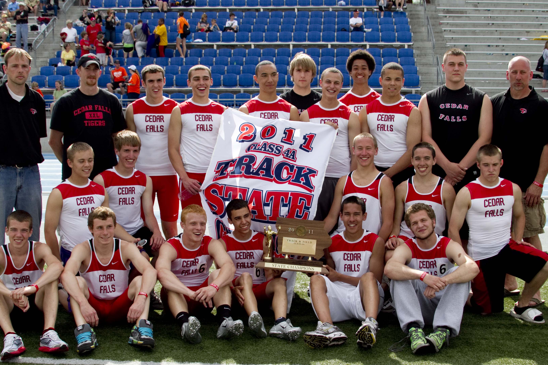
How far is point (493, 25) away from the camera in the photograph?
21.2 metres

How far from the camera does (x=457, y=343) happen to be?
4.09 meters

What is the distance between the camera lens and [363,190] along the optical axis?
479 cm

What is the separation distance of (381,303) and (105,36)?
57.7 ft

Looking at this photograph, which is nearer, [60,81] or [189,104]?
[189,104]

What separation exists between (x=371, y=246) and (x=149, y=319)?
195 cm

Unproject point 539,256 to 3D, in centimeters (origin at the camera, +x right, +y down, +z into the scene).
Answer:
(216, 60, 449)

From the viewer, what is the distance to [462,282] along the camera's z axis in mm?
4116

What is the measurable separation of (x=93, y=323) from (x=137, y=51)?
1614 centimetres

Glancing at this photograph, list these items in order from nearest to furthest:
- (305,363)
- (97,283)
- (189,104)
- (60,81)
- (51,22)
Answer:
1. (305,363)
2. (97,283)
3. (189,104)
4. (60,81)
5. (51,22)

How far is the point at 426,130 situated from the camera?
5108 millimetres

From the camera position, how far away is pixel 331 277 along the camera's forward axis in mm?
4564

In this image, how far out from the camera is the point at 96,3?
22552 millimetres

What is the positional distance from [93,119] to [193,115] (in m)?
0.92

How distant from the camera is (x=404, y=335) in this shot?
4.27 m

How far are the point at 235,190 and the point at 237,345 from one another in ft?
4.72

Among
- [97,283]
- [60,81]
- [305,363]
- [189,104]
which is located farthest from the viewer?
[60,81]

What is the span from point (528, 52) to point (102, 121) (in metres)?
18.4

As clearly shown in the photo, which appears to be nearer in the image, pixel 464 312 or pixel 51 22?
pixel 464 312

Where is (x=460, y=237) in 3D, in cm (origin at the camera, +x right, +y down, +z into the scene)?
(165, 49, 492)

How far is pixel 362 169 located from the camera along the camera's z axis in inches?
191

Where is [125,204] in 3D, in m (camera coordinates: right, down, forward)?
(-1.33, 0.20, 5.04)

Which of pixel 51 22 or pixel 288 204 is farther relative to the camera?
pixel 51 22
